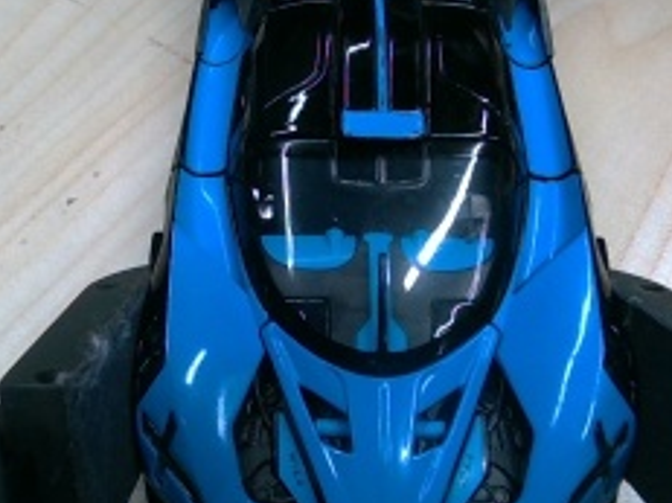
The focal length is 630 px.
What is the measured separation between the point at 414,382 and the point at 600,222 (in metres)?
0.068

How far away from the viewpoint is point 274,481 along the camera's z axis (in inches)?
2.70

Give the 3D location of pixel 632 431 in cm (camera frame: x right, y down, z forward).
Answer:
(3.5, 2.1, 7.4)

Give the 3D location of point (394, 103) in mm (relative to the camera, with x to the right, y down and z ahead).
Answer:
(7, -19, 80)

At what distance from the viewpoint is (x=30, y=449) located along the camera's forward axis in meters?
0.062

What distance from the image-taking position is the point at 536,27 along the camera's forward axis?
0.312 feet

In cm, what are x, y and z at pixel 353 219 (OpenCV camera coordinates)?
(0.2, -0.4, 7.7)

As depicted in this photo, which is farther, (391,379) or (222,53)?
(222,53)

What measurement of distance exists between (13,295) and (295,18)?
0.073 meters

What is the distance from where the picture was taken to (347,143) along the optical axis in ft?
0.259

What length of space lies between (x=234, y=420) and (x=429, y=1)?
0.201 ft

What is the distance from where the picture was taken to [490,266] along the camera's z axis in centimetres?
7.7

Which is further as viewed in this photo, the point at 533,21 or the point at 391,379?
the point at 533,21

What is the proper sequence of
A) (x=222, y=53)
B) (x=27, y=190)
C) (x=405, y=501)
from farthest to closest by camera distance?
(x=27, y=190) > (x=222, y=53) > (x=405, y=501)

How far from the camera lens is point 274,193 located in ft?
0.259

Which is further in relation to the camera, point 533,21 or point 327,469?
point 533,21

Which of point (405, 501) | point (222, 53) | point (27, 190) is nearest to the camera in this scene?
point (405, 501)

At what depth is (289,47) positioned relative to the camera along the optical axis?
8.6cm

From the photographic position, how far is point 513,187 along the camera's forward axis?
0.081 metres

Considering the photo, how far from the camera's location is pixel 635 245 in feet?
0.388

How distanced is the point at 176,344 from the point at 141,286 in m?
0.014

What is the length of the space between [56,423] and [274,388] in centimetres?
2.3

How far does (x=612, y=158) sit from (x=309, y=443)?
9.1 centimetres
